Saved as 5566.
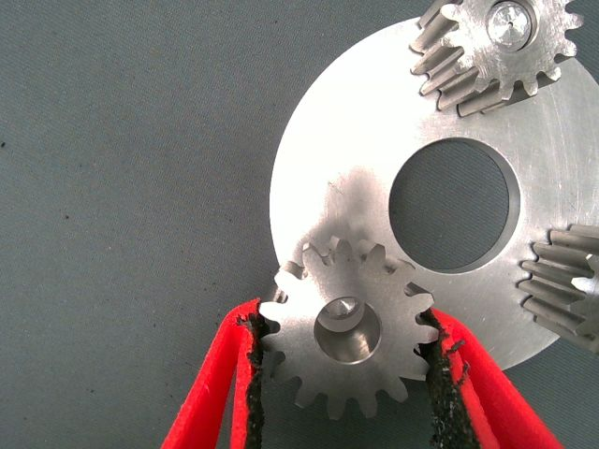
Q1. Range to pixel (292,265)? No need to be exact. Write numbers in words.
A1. nine centimetres

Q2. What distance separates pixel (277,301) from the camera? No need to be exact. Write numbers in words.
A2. nine centimetres

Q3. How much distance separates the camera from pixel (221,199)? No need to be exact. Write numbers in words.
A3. fourteen centimetres

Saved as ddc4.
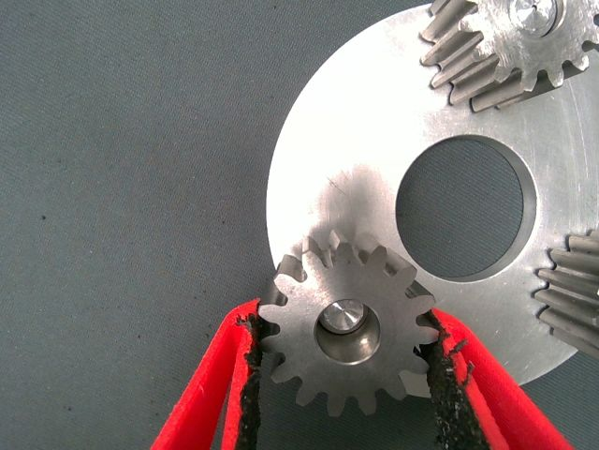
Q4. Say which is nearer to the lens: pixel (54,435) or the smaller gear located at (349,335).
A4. the smaller gear located at (349,335)

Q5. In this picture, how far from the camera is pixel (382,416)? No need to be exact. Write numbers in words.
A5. fourteen centimetres

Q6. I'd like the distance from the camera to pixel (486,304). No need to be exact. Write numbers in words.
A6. thirteen centimetres

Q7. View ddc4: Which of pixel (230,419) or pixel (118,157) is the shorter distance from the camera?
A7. pixel (230,419)

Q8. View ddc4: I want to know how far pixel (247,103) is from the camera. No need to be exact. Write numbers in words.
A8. thirteen centimetres

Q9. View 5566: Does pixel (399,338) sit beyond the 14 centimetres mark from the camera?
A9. nope

